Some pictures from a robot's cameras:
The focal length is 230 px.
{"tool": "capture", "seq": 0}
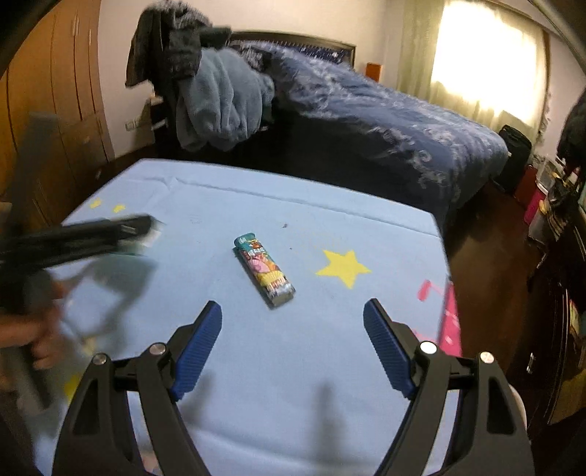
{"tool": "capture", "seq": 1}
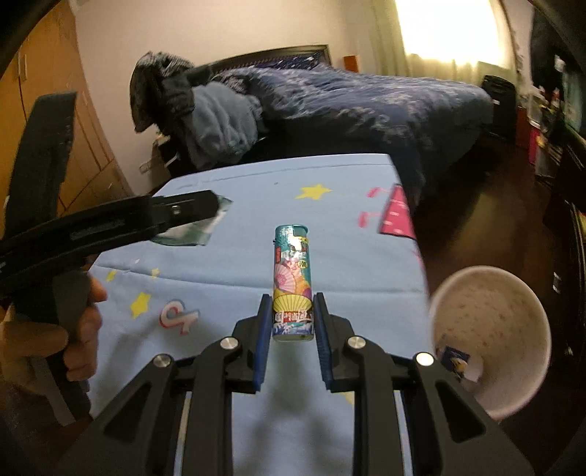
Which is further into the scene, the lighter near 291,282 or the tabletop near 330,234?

the tabletop

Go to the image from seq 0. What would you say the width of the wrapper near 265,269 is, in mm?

23 mm

